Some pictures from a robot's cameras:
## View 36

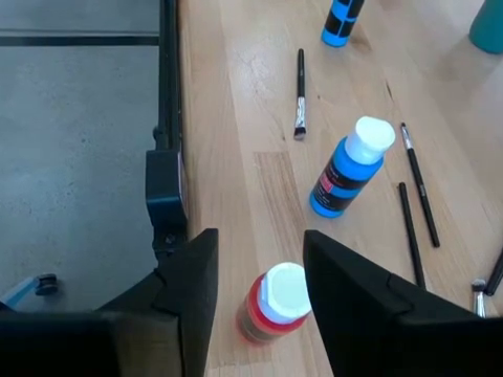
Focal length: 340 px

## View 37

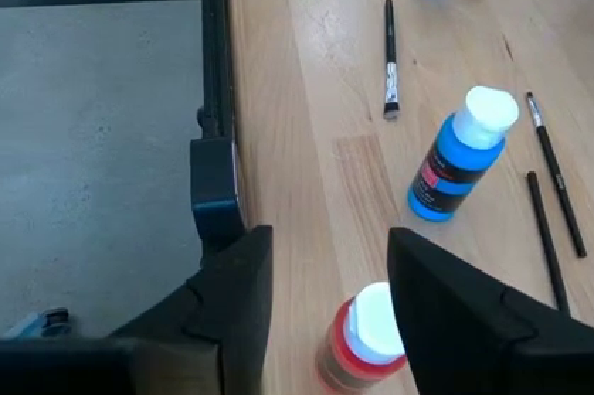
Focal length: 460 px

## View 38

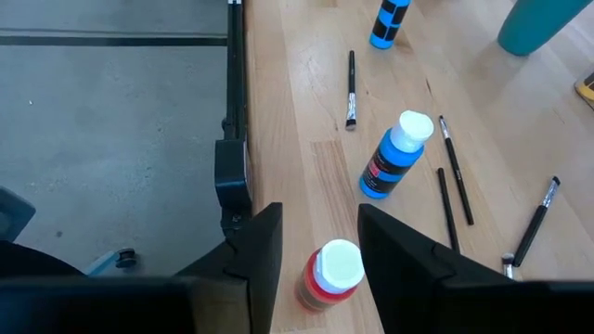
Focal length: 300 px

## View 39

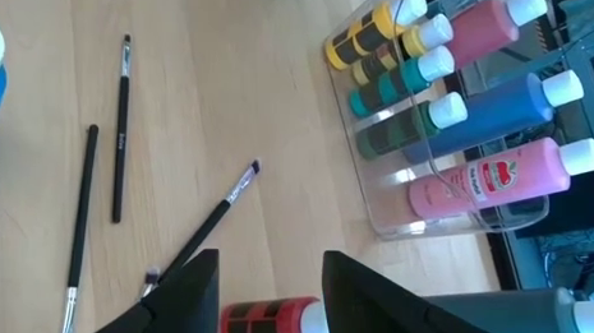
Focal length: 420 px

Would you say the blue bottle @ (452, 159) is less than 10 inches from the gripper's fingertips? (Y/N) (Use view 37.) Y
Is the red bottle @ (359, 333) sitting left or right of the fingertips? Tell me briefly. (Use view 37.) right
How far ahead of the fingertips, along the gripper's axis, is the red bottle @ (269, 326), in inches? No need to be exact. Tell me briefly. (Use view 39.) 4 inches.
